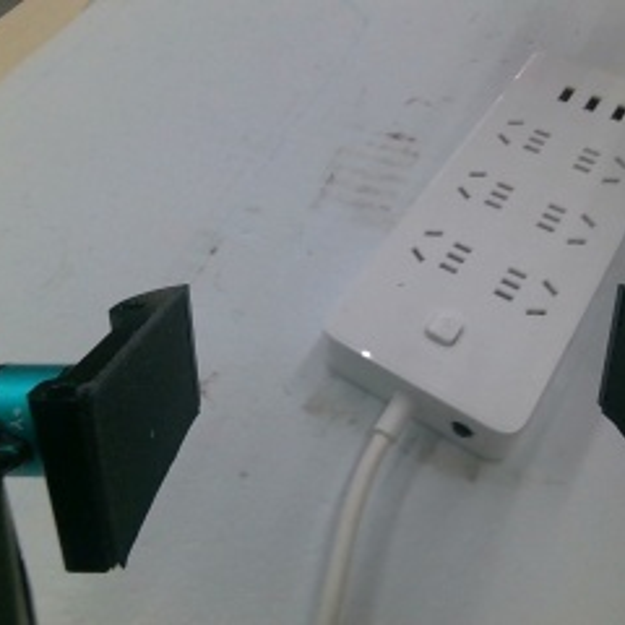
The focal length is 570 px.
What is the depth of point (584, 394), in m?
0.236
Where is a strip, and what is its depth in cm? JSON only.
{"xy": [511, 246], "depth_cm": 24.2}
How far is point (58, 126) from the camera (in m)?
0.342
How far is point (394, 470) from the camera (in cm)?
22.3
